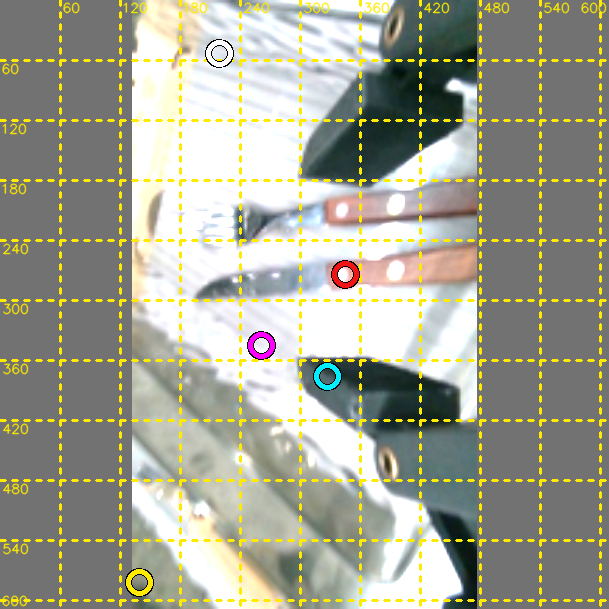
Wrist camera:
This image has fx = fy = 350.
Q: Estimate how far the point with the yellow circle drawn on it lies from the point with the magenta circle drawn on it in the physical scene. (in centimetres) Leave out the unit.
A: 19.7
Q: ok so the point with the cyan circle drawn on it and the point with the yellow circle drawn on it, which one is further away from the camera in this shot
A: point with the yellow circle drawn on it
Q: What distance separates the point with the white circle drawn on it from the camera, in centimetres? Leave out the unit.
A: 20.2
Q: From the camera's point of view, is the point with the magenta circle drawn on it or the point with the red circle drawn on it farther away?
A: point with the magenta circle drawn on it
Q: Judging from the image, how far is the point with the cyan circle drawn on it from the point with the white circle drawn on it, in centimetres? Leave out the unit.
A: 21.0
